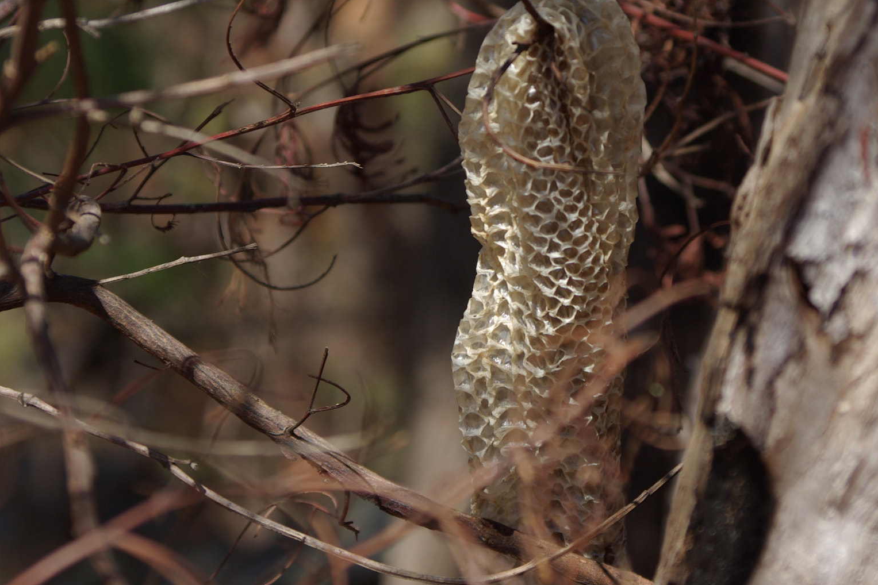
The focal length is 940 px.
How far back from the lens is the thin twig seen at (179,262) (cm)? 24.8
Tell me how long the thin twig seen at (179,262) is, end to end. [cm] 4.4
